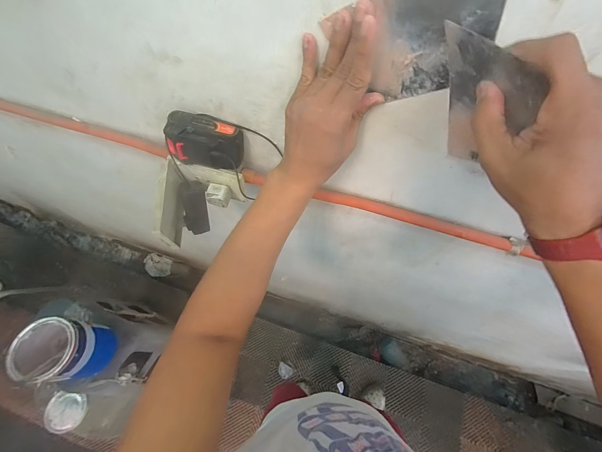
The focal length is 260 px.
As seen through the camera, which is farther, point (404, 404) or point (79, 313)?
point (404, 404)

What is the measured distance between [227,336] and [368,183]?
0.305 metres

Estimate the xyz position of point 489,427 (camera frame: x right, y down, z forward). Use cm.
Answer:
(93.9, 100.1, 129.8)

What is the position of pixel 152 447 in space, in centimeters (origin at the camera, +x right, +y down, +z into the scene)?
(-13.2, 19.7, 23.3)

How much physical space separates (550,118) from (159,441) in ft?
1.319

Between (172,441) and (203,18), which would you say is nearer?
(172,441)

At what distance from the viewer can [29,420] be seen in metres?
1.207

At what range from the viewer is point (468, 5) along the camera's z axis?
204 mm

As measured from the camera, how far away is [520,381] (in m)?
1.547

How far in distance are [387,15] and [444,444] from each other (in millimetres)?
1729

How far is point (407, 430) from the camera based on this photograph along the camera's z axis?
130.3 centimetres

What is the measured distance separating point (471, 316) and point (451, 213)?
62.5 centimetres

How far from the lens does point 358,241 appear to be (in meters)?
0.625

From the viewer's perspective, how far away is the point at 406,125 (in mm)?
315

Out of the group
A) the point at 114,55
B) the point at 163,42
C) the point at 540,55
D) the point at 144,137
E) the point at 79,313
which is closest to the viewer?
the point at 540,55

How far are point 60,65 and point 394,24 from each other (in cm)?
51.2

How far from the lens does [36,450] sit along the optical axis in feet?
3.767

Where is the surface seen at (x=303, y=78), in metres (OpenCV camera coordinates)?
(0.003, -0.160, 0.285)

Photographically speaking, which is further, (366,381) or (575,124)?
(366,381)

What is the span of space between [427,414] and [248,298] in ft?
4.883

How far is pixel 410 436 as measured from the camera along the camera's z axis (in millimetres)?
1296

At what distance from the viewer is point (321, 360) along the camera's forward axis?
4.655 ft

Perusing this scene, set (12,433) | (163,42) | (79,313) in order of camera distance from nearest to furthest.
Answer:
(163,42) < (79,313) < (12,433)
